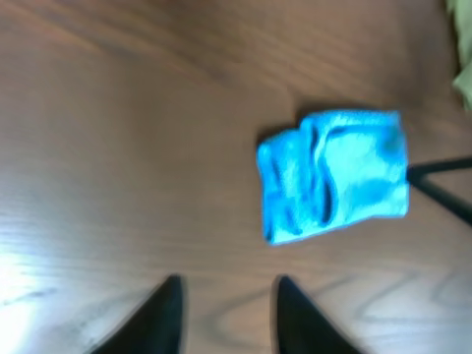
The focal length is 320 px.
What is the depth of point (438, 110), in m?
0.400
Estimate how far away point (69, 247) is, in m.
0.239
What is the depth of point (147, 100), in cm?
25.4
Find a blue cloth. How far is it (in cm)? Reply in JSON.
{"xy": [332, 163], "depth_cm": 29.7}
